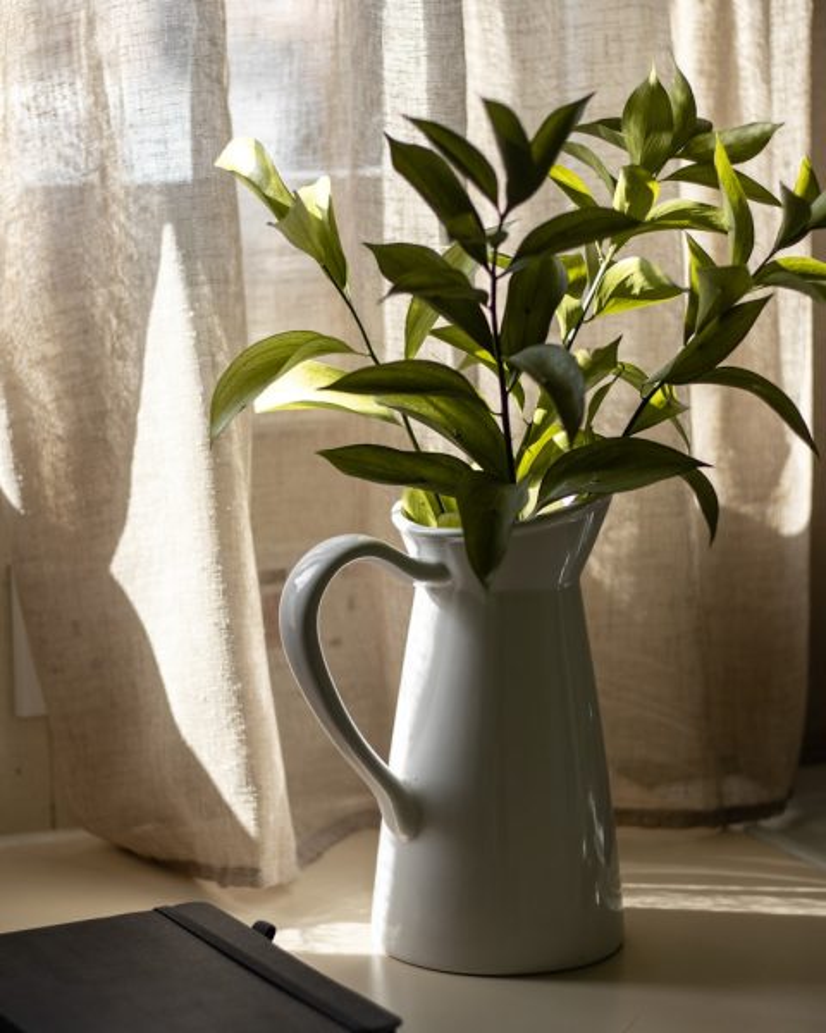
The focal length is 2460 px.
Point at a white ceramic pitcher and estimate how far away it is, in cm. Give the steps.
Position in the image: (480, 751)
Edge pixels: (446, 531), (515, 971)
Size in the image = √((515 - 446)² + (971 - 531)²) = 445 px
True size ≈ 26.8 cm
Depth = focal length · true size / size in the image = 2460 · 26.8 / 445 = 148.2 cm
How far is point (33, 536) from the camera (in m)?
1.695
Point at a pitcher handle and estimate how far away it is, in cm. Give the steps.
Position in the image: (317, 668)
Edge pixels: (327, 541), (400, 837)
Size in the image = √((400 - 327)² + (837 - 541)²) = 305 px
True size ≈ 18.2 cm
Depth = focal length · true size / size in the image = 2460 · 18.2 / 305 = 146.8 cm
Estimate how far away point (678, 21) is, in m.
1.817
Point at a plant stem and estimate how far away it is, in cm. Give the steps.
Position in the image: (499, 367)
Edge pixels: (499, 219), (513, 481)
Size in the image = √((513 - 499)² + (481 - 219)²) = 262 px
True size ≈ 15.0 cm
Depth = focal length · true size / size in the image = 2460 · 15.0 / 262 = 140.8 cm
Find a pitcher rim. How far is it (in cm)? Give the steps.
Position in the image: (517, 529)
Edge pixels: (396, 527), (606, 508)
Size in the image = √((606 - 396)² + (527 - 508)²) = 211 px
True size ≈ 12.5 cm
Depth = focal length · true size / size in the image = 2460 · 12.5 / 211 = 145.7 cm
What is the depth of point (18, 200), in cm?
166.0
